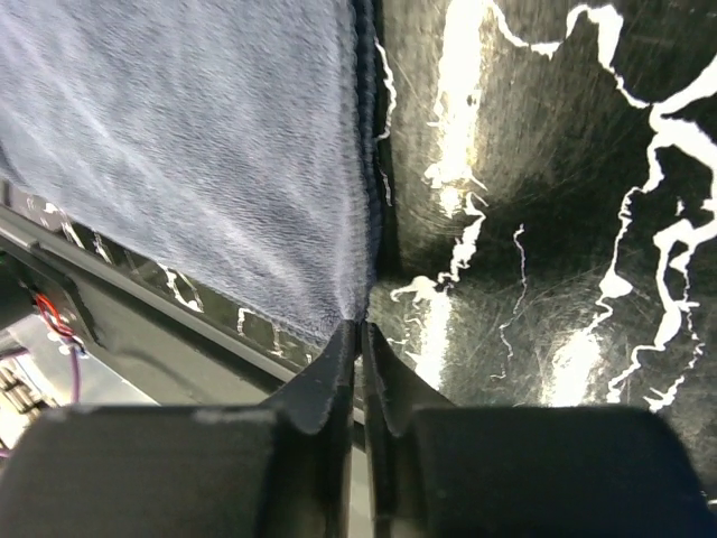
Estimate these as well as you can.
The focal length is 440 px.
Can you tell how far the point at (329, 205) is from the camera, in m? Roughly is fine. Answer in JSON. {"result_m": 0.14}
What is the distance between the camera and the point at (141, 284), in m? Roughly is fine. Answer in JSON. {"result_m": 0.28}
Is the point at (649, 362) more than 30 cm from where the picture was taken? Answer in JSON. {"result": false}
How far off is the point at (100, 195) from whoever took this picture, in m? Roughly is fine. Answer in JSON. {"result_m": 0.23}
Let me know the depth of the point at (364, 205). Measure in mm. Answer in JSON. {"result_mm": 136}
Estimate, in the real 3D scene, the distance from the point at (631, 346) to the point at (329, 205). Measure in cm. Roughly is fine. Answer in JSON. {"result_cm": 10}
